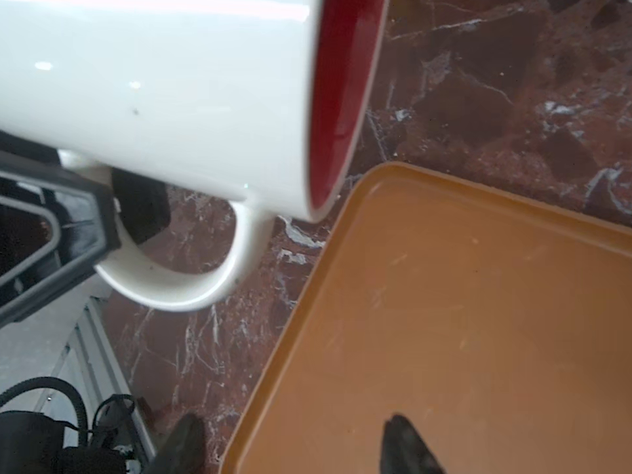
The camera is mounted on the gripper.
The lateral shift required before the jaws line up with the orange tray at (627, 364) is 149 mm to the right.
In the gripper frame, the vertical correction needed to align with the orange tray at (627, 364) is 64 mm down.
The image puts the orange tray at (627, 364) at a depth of 191 mm.
